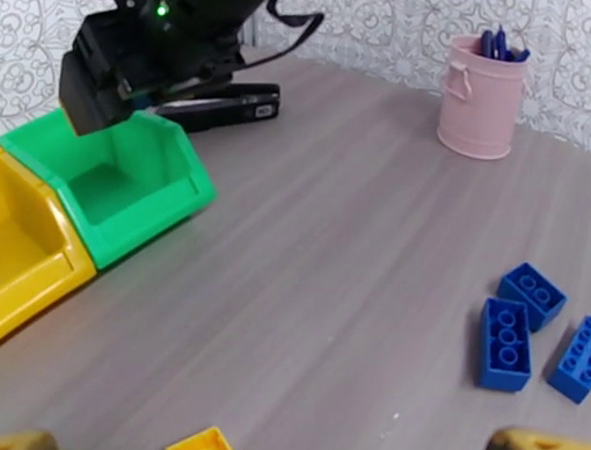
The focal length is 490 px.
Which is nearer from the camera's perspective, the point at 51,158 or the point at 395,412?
the point at 395,412

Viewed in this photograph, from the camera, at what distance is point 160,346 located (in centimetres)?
31.3

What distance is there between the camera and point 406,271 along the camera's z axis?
372mm

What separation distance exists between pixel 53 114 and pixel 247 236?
22.6cm

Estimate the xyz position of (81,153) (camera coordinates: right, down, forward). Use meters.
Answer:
(-0.218, -0.074, 0.460)

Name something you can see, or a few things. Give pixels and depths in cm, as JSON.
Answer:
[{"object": "pink cup", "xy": [478, 109], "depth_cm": 47.8}, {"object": "table", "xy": [333, 242], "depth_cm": 39.9}]

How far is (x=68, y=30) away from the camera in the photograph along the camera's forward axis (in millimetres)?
561

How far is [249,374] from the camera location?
0.978ft

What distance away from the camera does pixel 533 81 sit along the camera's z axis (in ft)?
1.997

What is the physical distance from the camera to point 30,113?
55.9 cm

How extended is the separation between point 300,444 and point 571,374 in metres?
0.184

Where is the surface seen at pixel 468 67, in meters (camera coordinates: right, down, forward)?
(0.181, -0.162, 0.460)

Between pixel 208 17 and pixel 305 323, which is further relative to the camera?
pixel 305 323

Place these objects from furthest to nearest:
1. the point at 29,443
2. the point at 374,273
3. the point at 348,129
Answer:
the point at 348,129
the point at 374,273
the point at 29,443

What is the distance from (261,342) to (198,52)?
18.8 centimetres

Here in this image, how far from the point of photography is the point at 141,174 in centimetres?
44.7

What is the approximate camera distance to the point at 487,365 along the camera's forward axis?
0.281 m

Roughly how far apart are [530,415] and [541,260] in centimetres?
15.9
